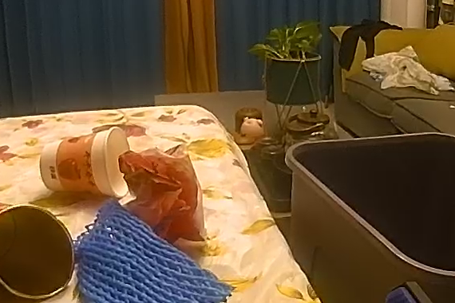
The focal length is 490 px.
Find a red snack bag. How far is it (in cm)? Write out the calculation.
Location: (161, 179)
Edge pixels: (133, 199), (200, 192)
Span in the image = √((200 − 133)² + (199 − 192)²) = 67 px
Real span ≈ 5.7 cm
Distance = focal length × real span / span in the image = 490 × 5.7 / 67 = 41.7 cm
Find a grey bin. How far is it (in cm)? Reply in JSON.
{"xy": [387, 212], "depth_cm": 49.0}
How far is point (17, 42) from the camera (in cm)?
328.1
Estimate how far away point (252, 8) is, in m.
3.319
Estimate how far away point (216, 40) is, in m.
3.376
